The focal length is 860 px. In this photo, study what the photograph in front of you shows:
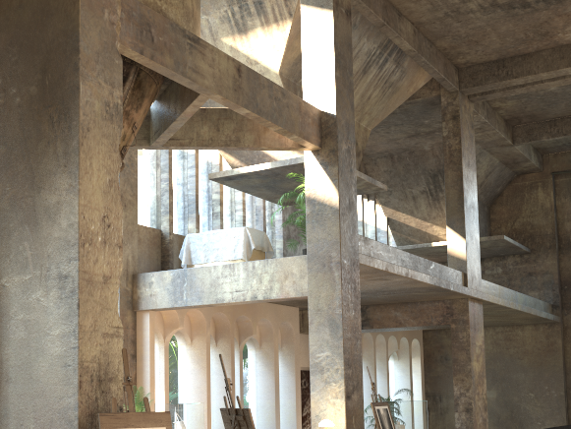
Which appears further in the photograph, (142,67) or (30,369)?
(142,67)

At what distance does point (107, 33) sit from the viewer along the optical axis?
8442 mm

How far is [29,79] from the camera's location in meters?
8.30

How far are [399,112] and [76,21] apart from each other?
15508 millimetres

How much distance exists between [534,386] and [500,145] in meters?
8.01

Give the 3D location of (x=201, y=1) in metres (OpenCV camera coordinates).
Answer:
(-1.62, -4.05, 16.95)

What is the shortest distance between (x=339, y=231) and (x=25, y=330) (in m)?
7.13

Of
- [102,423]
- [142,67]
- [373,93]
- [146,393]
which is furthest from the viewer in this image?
[373,93]

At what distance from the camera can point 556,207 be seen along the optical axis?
2926 cm

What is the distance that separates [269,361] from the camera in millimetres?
20387

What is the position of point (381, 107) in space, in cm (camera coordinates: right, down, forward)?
(220, -243, 2062)

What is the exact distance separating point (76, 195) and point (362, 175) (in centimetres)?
1130

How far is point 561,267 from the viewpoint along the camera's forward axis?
28.8m

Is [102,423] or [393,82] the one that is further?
[393,82]

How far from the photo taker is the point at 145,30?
34.5ft

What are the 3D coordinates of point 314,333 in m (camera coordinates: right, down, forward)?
(0.48, 1.93, 14.00)

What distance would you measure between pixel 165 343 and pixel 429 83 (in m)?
9.43

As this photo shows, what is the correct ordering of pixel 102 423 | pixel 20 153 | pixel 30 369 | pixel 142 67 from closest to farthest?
pixel 102 423
pixel 30 369
pixel 20 153
pixel 142 67

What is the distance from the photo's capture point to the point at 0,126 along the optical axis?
8.41 m

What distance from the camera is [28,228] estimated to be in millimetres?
8001

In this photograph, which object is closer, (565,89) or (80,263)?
(80,263)

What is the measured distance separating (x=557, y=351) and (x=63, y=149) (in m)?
23.3

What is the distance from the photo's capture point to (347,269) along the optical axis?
14.2m
